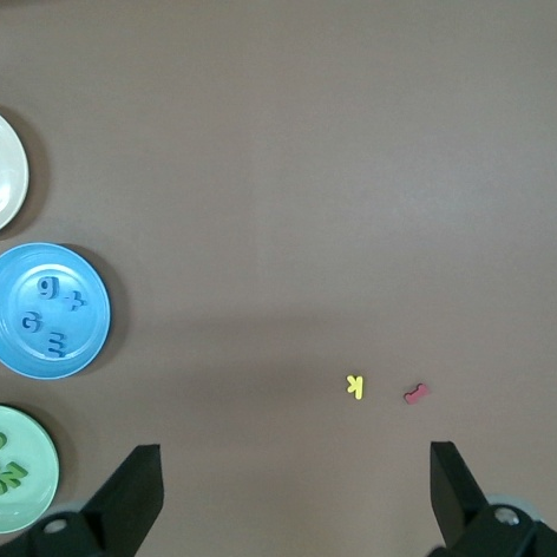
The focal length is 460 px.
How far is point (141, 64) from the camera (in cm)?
63.4
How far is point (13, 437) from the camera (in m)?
0.686
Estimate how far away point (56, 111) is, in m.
0.646
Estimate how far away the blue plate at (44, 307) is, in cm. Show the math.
Physical span ≈ 19.7 cm
Edge pixels: (43, 243), (43, 379)
Span in the image = 379 - 243 = 136 px
Depth = focal length · physical span / span in the image = 460 · 19.7 / 136 = 66.6 cm
